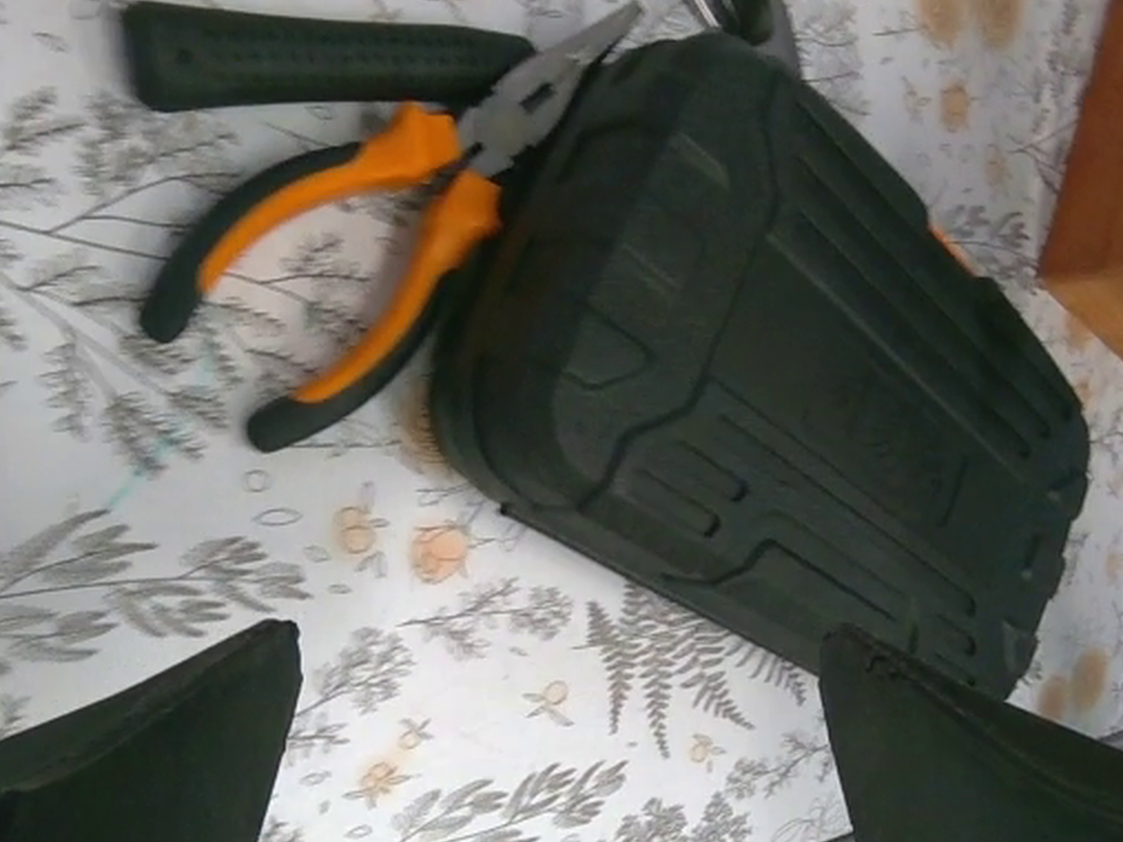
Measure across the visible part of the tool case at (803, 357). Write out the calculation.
True span ~ 14.1 cm
Edge pixels: (677, 599), (899, 175)
Span in pixels = sqrt((899 - 677)**2 + (599 - 175)**2) = 479 px
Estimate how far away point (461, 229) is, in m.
0.227
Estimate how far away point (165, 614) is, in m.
0.219
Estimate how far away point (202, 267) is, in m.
0.200
